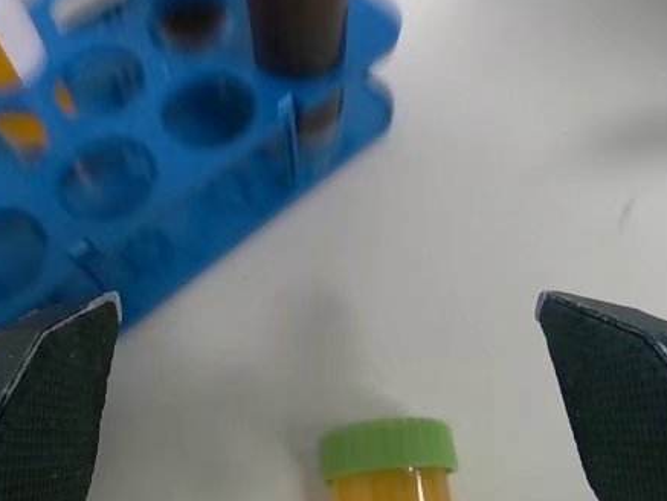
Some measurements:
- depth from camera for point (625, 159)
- 20.7 cm.
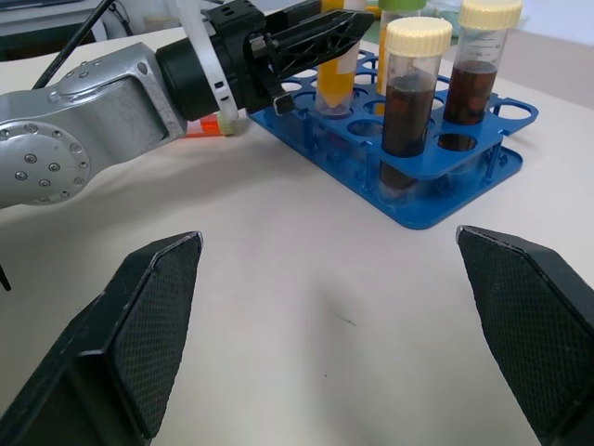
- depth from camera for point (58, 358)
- 5.5 cm.
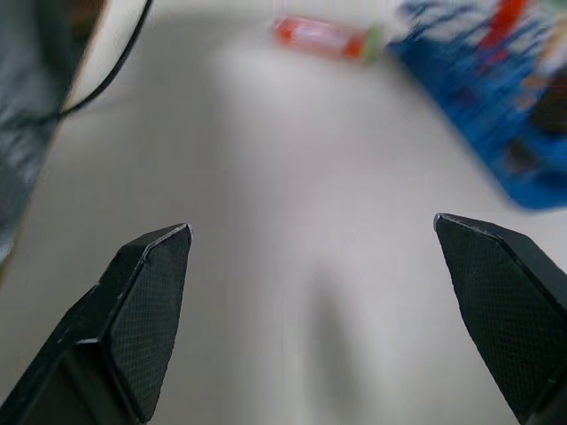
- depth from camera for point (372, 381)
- 15.8 cm.
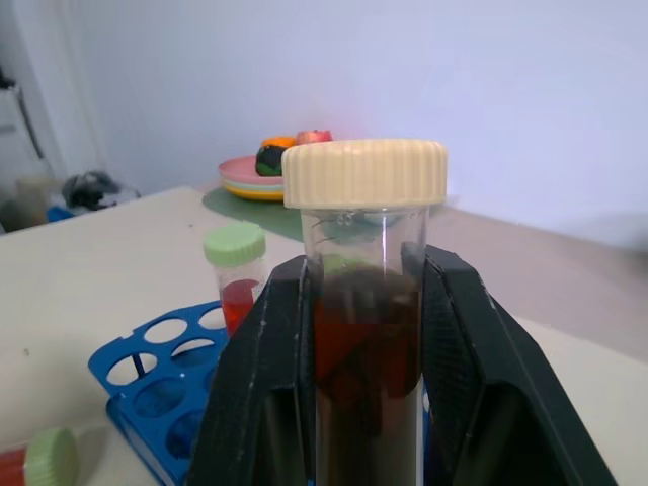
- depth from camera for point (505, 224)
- 51.0 cm.
